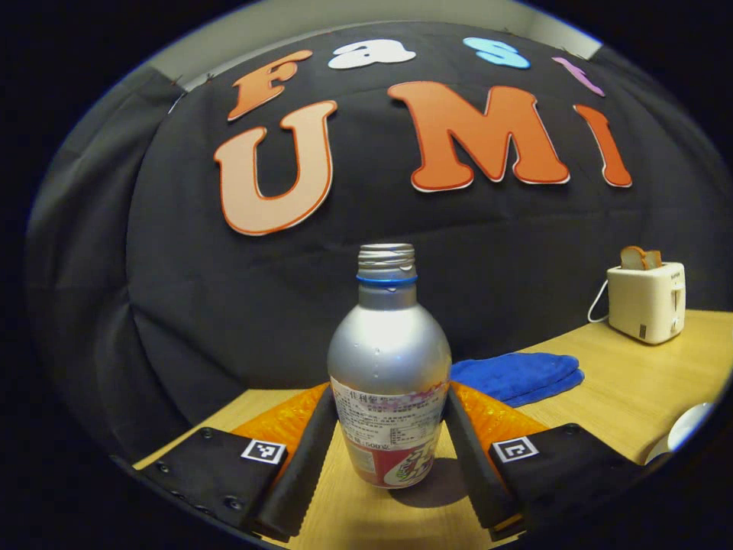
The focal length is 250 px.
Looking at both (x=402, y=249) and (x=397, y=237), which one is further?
(x=397, y=237)

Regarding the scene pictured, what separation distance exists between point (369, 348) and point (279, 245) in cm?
45.3

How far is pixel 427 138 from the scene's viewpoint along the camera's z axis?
40.2cm

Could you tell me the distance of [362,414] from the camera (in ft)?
0.30

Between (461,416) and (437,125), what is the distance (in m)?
0.52

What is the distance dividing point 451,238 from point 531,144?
0.891 feet

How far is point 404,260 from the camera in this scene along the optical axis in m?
0.09

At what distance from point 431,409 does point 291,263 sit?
459mm

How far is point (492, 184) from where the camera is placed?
0.37m

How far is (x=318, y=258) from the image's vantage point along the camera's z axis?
49.6cm

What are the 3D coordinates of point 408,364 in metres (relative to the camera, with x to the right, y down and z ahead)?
(0.016, 0.039, 0.086)

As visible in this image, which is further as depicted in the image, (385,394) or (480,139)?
(480,139)

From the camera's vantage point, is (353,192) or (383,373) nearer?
(383,373)

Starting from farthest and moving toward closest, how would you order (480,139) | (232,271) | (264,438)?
(232,271), (480,139), (264,438)

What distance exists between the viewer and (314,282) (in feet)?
1.67

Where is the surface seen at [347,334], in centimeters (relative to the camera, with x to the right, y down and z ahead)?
(-0.8, 2.8, 10.0)

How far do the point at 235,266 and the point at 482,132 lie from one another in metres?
0.61

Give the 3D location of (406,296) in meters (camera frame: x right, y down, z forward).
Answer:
(0.016, 0.010, 0.097)

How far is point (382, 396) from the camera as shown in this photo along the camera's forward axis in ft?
0.28

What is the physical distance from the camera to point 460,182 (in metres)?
0.40

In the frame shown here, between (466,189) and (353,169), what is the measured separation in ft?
0.73

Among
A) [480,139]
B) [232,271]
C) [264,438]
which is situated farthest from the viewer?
[232,271]

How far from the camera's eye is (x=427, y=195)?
1.426 feet
